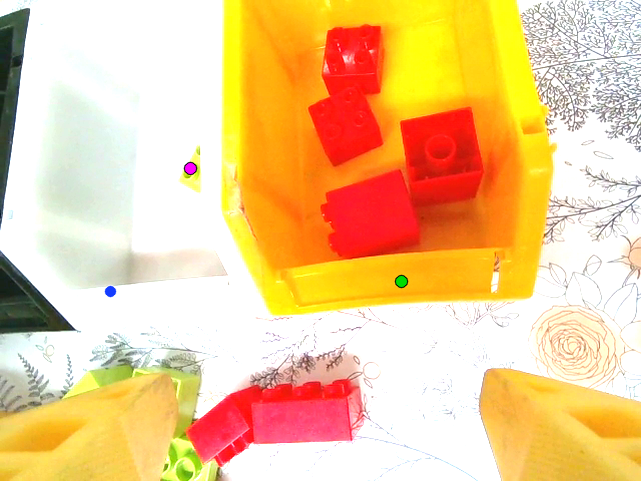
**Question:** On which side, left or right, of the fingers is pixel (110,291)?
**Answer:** left

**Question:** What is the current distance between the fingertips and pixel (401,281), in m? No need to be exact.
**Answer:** 0.09

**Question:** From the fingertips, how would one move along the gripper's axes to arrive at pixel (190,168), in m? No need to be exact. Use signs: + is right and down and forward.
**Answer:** (-0.08, -0.01, 0.16)

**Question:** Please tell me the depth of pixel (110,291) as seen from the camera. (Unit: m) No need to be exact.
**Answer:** 0.21

